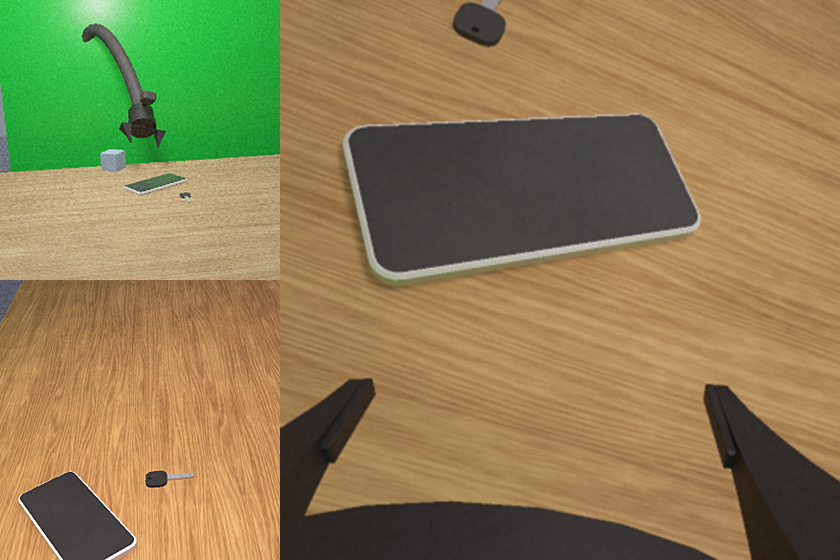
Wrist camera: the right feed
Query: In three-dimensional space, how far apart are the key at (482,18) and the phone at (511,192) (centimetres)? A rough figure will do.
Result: 11 cm
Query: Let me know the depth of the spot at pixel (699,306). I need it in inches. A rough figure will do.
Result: 9 in
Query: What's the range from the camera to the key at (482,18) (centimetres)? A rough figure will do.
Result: 27 cm
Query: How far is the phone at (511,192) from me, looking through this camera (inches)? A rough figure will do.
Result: 8 in
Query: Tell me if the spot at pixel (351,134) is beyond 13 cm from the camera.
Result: yes
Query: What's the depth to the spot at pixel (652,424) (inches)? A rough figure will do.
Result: 8 in
